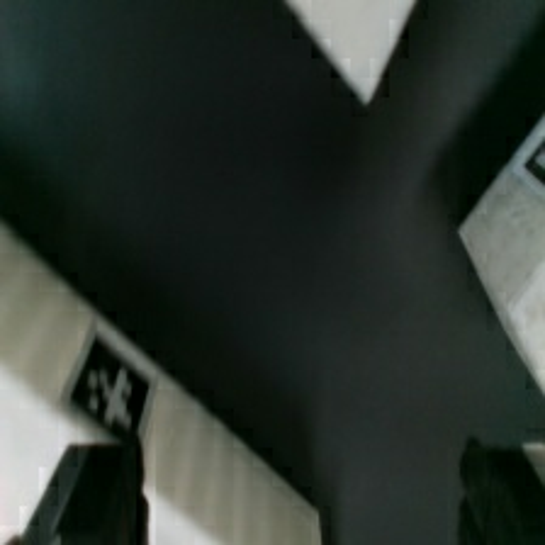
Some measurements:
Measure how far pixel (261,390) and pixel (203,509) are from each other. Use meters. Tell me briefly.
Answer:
Somewhere around 0.034 m.
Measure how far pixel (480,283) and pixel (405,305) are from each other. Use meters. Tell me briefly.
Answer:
Somewhere around 0.026 m.
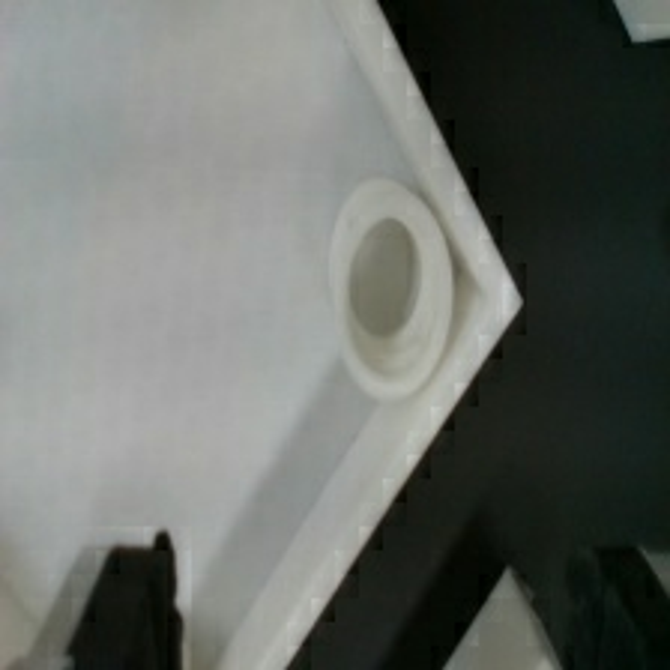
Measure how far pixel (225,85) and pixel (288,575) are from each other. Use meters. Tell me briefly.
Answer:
Somewhere around 0.095 m.
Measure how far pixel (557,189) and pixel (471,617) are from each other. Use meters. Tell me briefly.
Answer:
Somewhere around 0.092 m.
